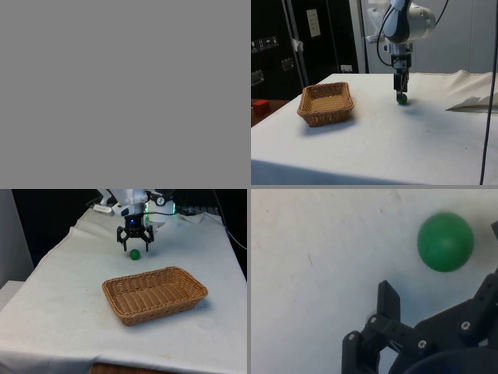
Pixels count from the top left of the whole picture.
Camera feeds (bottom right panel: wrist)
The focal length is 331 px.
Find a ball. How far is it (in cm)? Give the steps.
Position in the image: (446, 241)
Edge pixels: (424, 262), (466, 221)
Size in pixels = √((466 - 424)² + (262 - 221)²) = 59 px
True size ≈ 4.2 cm
Distance = focal length × true size / size in pixels = 331 × 4.2 / 59 = 23.6 cm
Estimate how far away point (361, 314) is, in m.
0.341
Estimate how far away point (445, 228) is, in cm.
23.3
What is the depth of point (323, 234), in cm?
27.9
